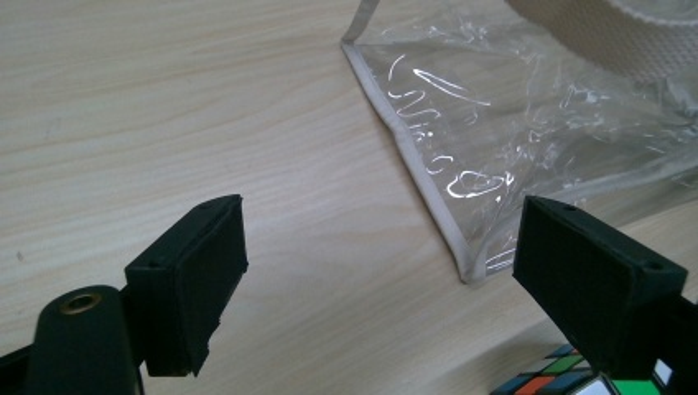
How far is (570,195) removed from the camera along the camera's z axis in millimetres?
240

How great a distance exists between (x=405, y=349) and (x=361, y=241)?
0.06m

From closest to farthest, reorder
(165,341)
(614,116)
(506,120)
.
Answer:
(165,341) → (506,120) → (614,116)

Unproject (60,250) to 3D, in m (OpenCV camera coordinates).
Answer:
(-0.147, 0.028, 0.181)

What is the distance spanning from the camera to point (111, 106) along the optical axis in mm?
226

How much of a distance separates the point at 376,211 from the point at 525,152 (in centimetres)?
12.3

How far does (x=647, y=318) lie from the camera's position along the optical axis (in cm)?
6.5

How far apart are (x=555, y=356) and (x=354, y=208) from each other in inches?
5.21

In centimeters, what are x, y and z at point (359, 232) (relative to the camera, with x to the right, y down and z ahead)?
(0.7, 2.1, 20.8)

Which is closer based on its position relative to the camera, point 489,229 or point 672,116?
point 489,229

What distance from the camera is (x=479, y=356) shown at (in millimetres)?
184

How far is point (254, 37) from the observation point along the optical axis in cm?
27.2

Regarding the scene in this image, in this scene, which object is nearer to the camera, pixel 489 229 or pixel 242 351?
pixel 242 351

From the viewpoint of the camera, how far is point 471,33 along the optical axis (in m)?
0.31

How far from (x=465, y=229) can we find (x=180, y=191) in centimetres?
17.0

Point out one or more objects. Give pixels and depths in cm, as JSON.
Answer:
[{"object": "cube", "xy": [568, 376], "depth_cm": 16.4}]

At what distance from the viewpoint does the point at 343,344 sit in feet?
0.58

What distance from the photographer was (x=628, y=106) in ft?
0.97
